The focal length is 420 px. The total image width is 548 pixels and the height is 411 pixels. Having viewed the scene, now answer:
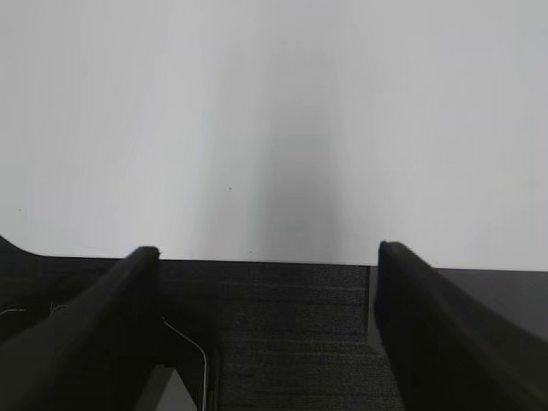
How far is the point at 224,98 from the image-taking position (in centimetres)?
28.4

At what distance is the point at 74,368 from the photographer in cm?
6.9

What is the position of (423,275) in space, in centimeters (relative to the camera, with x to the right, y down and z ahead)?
(3.4, 2.0, 9.8)

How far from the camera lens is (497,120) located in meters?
0.298

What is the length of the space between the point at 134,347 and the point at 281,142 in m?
0.200

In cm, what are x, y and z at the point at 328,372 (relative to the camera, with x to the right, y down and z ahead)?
(12.0, 41.9, 96.8)

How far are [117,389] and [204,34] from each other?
0.249 m

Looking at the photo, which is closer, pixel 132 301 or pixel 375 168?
pixel 132 301

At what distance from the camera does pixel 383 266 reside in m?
0.115

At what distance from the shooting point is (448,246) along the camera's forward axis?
28.2cm

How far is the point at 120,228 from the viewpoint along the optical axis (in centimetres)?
26.5

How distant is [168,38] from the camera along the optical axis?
11.29 inches

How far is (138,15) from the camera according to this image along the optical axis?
287 millimetres

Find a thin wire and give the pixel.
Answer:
(205, 358)

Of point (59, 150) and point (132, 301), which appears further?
point (59, 150)

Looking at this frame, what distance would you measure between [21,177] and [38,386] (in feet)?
0.795

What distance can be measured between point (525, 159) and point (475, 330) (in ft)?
0.861
